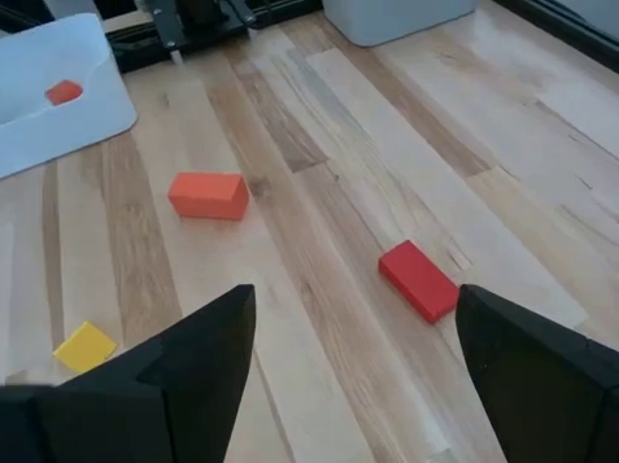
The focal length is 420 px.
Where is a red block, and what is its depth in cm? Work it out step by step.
Pixel: (408, 267)
Edge pixels: (404, 295), (434, 265)
Size in the image = sqrt((434 - 404)^2 + (295 - 265)^2) = 42 px
True size ≈ 3.2 cm
Depth = focal length * true size / size in the image = 420 * 3.2 / 42 = 32.0 cm
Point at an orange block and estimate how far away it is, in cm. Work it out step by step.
Pixel: (208, 195)
Edge pixels: (169, 192), (248, 198)
Size in the image = sqrt((248 - 169)^2 + (198 - 192)^2) = 79 px
True size ≈ 6.8 cm
Depth = focal length * true size / size in the image = 420 * 6.8 / 79 = 36.2 cm
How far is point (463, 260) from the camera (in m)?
0.327
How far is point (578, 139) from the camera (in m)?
0.391
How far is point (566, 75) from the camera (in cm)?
44.8
